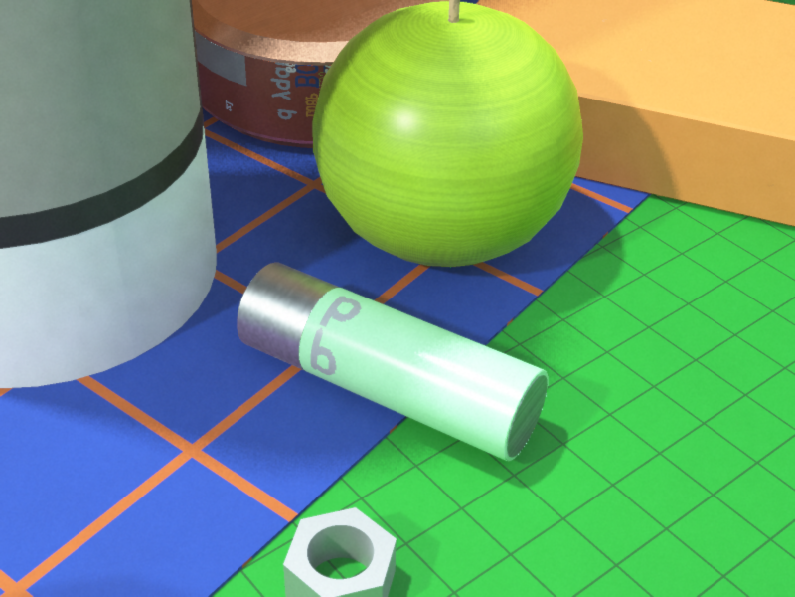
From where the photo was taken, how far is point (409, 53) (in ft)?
0.874

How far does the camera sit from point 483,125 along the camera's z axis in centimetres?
26.1

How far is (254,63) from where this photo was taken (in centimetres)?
32.7

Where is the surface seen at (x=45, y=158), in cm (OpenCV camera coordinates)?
(-7.0, -2.8, 23.1)

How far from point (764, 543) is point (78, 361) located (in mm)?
156

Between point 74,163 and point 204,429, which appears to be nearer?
point 74,163

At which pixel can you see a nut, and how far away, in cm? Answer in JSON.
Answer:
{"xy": [340, 543], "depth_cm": 22.9}

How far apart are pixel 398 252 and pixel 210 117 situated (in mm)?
104

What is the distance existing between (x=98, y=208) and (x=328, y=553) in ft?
0.285

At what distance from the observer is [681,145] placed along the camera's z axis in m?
0.318

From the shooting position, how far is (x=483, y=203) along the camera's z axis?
26.8 centimetres

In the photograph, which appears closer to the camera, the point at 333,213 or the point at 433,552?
the point at 433,552

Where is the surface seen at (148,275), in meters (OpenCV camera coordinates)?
(-0.057, -0.005, 0.264)

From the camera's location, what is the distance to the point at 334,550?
23.0 cm

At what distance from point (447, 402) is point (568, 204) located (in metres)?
0.103

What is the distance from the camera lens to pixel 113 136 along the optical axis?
238 mm

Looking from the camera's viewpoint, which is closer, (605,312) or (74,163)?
(74,163)

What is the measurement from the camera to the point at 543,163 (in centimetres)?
27.0
